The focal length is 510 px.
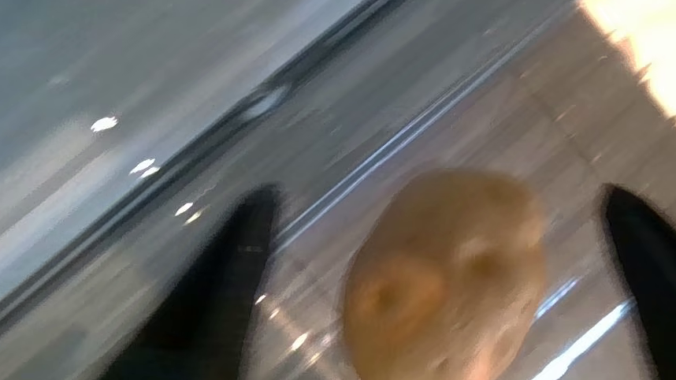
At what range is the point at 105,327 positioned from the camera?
255 mm

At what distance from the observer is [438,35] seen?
254 millimetres

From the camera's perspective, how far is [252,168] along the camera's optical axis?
25.4 centimetres

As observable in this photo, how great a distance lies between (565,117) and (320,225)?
0.14 m

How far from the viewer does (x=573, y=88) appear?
0.25 m

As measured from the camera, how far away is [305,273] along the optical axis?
25.4 cm

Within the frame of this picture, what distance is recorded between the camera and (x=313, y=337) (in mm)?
248

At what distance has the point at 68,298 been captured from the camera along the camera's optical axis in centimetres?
25.5

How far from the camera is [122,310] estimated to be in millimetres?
254

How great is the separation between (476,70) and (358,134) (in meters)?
0.07

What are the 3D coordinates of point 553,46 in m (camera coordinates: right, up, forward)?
(0.111, 0.074, 0.252)

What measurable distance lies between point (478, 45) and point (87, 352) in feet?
0.80

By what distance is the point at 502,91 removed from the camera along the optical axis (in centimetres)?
25.4

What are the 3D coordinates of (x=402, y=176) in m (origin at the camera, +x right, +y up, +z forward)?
(0.033, 0.007, 0.255)

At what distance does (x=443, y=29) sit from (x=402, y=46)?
0.02 meters

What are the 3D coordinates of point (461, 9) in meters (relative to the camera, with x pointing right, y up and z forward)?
(0.063, 0.091, 0.255)

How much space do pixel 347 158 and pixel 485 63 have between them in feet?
0.28

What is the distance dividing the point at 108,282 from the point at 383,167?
144 millimetres
